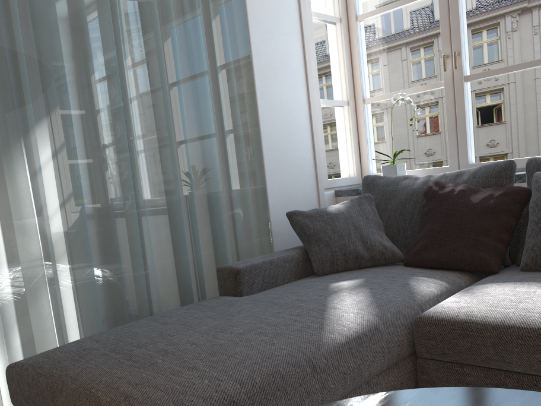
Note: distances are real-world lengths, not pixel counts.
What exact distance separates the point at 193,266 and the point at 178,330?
0.82m

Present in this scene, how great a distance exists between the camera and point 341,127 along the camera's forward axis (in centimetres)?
3921

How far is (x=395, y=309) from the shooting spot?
1800 mm

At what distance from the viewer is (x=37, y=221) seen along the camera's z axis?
2.03 meters

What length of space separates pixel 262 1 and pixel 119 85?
1098mm

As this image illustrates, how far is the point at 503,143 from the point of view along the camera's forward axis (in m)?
56.9

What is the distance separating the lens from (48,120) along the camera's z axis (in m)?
2.09

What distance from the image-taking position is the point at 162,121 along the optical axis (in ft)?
8.15

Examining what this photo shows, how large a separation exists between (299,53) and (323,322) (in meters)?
2.01

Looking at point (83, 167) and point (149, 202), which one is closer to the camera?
point (83, 167)

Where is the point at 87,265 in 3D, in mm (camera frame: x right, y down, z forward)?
(-759, 257, 2163)

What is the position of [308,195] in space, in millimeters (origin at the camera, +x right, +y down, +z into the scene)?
(234, -43, 3223)

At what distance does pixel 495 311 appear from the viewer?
1.64 meters

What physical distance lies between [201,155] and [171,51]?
0.50 m

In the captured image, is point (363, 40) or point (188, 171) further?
point (363, 40)

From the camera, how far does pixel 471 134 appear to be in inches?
1437

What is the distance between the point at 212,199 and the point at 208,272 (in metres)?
0.37

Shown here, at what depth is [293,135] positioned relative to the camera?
315 cm

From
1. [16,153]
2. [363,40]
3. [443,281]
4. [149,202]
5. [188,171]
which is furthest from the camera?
[363,40]

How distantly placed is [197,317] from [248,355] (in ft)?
1.73

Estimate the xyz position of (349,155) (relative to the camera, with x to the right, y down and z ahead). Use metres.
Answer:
(3.28, -1.93, 21.97)

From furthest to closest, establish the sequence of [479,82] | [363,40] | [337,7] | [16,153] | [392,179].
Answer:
[479,82] > [363,40] > [337,7] > [392,179] > [16,153]

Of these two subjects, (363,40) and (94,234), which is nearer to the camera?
(94,234)
